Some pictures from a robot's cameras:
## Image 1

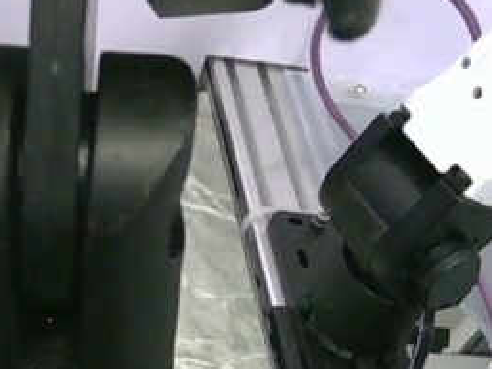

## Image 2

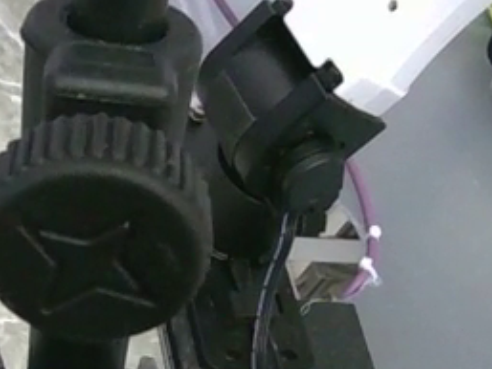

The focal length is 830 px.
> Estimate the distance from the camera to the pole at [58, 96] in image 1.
Roughly 7.0 cm.
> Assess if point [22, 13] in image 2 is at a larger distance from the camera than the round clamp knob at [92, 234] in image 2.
Yes.
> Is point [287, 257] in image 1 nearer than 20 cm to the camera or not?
No.
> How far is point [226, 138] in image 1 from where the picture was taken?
Roughly 65.7 cm.
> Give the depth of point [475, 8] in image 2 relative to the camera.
Roughly 39.4 cm.
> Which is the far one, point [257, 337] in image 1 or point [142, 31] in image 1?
Point [142, 31] in image 1.
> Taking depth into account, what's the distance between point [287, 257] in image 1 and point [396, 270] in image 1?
Roughly 13.5 cm.
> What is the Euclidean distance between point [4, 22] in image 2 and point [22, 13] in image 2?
Roughly 1.8 cm.
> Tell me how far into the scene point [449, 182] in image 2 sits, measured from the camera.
Roughly 65.1 cm.
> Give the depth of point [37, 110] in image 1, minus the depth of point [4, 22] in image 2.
-50.1 cm.
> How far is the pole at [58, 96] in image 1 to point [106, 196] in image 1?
Roughly 0.9 cm.
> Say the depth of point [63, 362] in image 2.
Roughly 9.2 cm.
